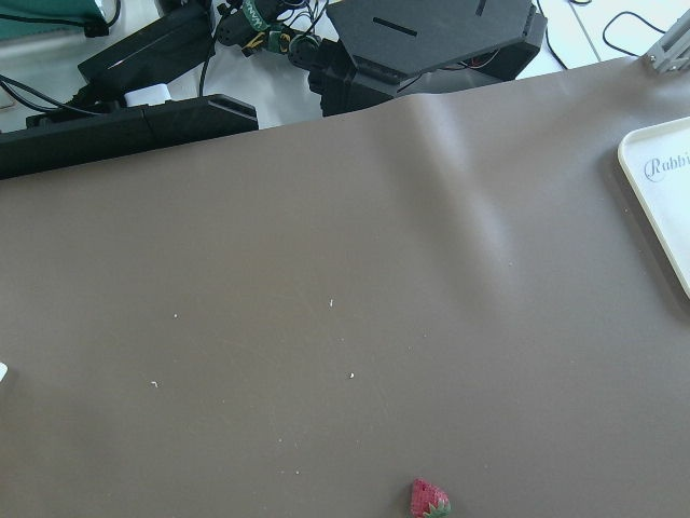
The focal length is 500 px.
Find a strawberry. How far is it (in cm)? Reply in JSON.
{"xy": [429, 502], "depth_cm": 41.8}
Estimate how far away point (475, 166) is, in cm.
55.0
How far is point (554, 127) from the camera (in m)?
0.576
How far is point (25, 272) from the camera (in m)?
0.466
